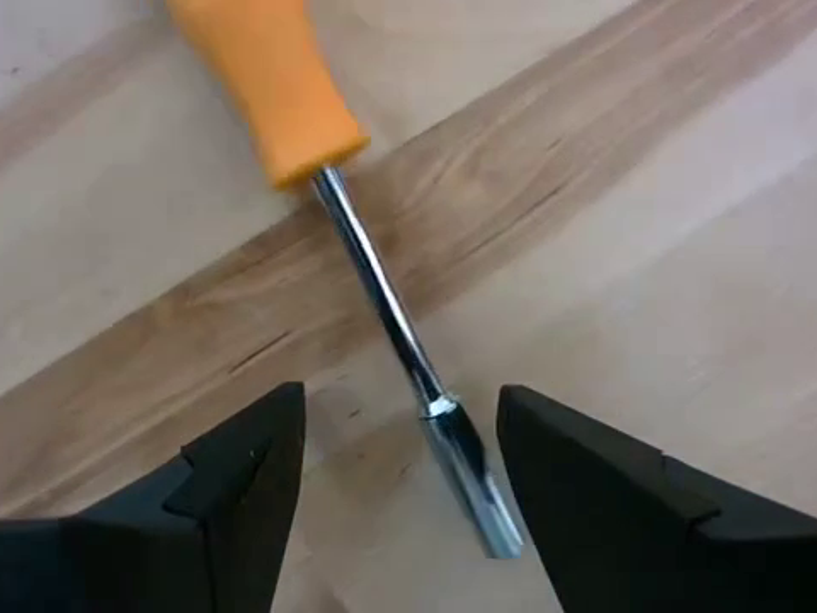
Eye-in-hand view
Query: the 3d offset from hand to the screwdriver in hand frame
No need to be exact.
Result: 3 cm to the left, 7 cm up and 1 cm forward from the fingertips.
